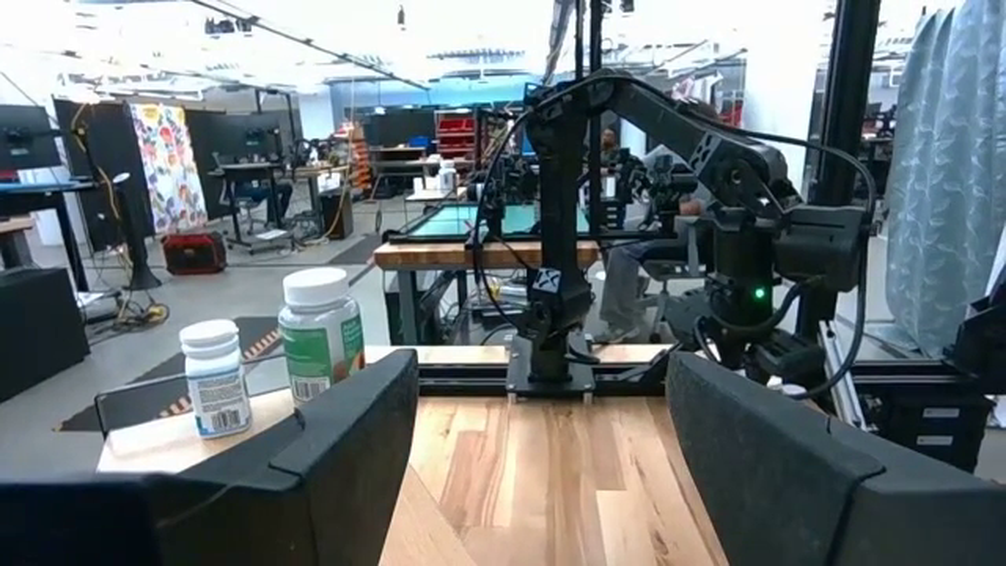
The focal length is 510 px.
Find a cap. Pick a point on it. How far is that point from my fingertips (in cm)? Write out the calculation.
Where the fingertips would meet: pixel (553, 376), depth ≈ 11.0 cm
Cap: pixel (305, 291), depth ≈ 39.0 cm
Ahead = object depth − fingertip depth = 39.0 − 11.0 = 28.0 cm
Right of the fingertips ≈ -16.4 cm
Down from the fingertips ≈ -1.6 cm
Distance = √(ahead² + right² + down²) = √(28.0² + (-16.4)² + (-1.6)²) = 32.5 cm
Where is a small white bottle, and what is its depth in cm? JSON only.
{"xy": [217, 390], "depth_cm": 39.4}
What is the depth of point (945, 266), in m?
2.399
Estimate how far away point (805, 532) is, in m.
0.066
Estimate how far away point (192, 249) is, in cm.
473.1
